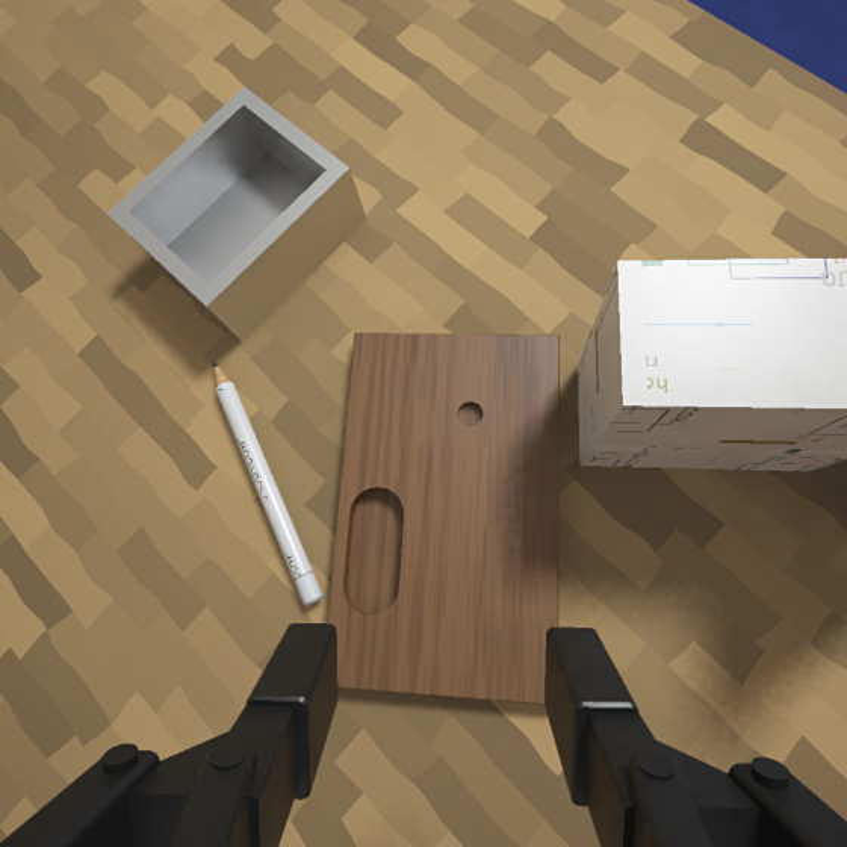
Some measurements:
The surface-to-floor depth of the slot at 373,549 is 9 millimeters.
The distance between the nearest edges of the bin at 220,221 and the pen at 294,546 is 16 millimeters.
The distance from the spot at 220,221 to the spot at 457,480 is 180 millimeters.
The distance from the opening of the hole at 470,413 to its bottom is 4 millimeters.
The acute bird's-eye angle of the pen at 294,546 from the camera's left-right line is 64 degrees.
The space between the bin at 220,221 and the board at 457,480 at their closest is 44 millimeters.
